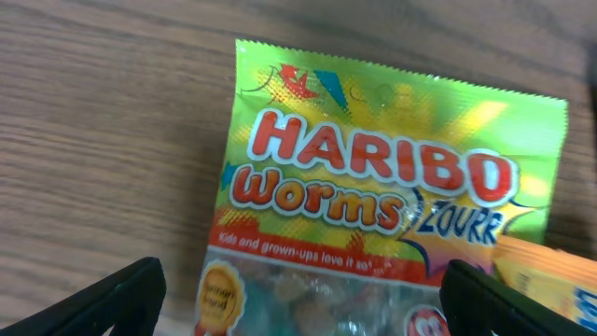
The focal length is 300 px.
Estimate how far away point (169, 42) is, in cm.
15.0
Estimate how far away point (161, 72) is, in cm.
14.7
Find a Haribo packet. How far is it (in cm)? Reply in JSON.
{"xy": [390, 162], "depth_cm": 11.9}
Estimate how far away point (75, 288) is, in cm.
13.0
